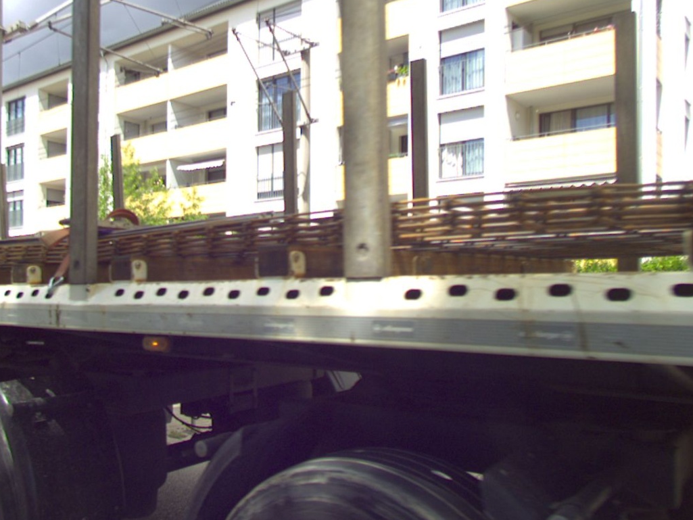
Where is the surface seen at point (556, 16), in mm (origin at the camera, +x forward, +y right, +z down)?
(1303, 373, -428)

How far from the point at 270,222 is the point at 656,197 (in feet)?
2.91

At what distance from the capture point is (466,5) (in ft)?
4.28

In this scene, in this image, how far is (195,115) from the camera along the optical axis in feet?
6.54

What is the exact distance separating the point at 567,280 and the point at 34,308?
1879mm

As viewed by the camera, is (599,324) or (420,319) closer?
(599,324)

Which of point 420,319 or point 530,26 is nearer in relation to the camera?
point 530,26

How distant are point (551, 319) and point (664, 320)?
0.63 feet

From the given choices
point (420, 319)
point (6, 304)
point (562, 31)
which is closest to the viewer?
point (562, 31)

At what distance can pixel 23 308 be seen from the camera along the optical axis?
2.22 m

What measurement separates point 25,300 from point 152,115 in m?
0.78

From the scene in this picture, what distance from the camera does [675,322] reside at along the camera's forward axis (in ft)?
3.84

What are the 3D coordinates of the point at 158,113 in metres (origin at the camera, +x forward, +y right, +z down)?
(1.98, -0.57, -0.43)

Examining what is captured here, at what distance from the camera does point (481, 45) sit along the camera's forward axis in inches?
52.9

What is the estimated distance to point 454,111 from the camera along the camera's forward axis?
4.30 feet

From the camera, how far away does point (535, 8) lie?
1360 millimetres

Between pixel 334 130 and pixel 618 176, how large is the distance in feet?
10.8

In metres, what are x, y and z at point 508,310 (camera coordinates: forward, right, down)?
(1.36, 0.31, 0.10)

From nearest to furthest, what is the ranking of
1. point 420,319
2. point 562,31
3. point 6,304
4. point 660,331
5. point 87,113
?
point 660,331
point 562,31
point 420,319
point 87,113
point 6,304

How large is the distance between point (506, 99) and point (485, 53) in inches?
4.3

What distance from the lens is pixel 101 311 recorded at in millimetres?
2272

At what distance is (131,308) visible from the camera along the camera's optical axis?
224cm
